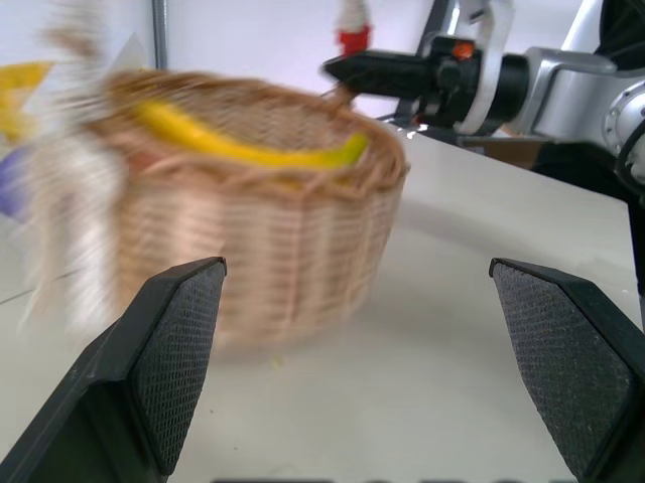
- the basket near (252,252) ↔ the surface at (284,354) distance: 10 centimetres.
- point-to-point distance the surface at (588,426)–the surface at (212,263): 8 centimetres.
- the basket near (252,252) z-depth: 18 centimetres.
- distance camera to the surface at (131,185): 15 centimetres.
- closest between the surface at (535,63) and the surface at (117,168): The surface at (117,168).
- farther-by the surface at (212,263) vs the surface at (588,426): 3 centimetres.
- the surface at (284,354) range from camera: 25 centimetres.
